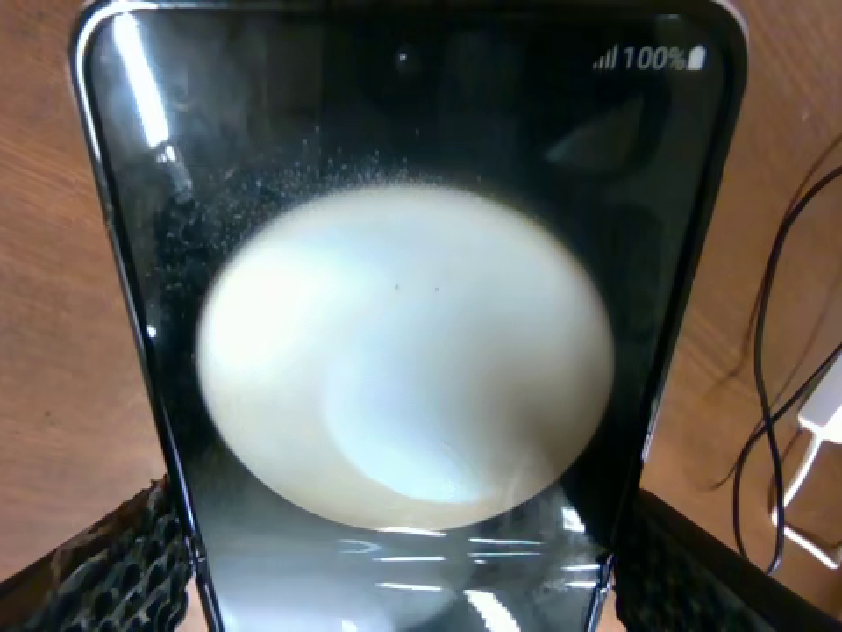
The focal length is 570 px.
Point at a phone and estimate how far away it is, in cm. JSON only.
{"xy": [555, 106], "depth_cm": 6.3}
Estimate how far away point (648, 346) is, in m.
0.08
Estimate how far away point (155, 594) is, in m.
0.08
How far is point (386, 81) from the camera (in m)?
0.06
